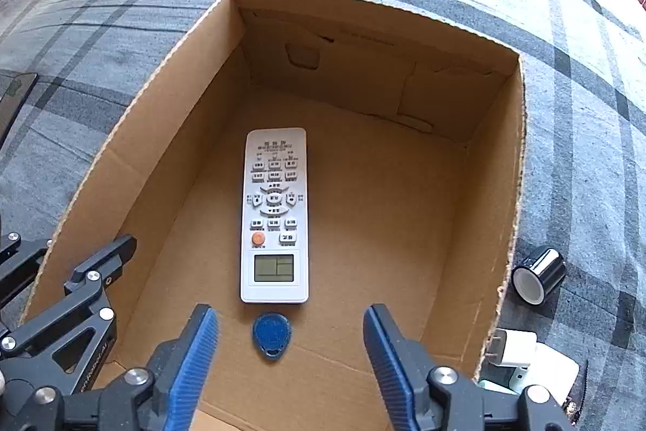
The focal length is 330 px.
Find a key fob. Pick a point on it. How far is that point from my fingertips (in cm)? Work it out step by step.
Where the fingertips would meet: pixel (295, 317), depth ~ 12.9 cm
Key fob: pixel (272, 336), depth ~ 22.2 cm
Forward = object depth - fingertip depth = 22.2 - 12.9 = 9.3 cm
Right of the fingertips ~ -1.5 cm
Down from the fingertips ~ 4.0 cm
Total distance = sqrt(forward**2 + right**2 + down**2) = sqrt(9.3**2 + (-1.5)**2 + 4.0**2) = 10.2 cm
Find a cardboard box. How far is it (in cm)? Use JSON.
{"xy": [488, 197], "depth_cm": 17.5}
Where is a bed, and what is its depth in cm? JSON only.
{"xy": [94, 13], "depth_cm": 39.6}
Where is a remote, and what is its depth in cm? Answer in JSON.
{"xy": [276, 219], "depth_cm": 23.3}
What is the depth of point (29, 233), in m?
0.272
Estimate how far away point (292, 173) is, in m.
0.240
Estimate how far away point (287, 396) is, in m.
0.213
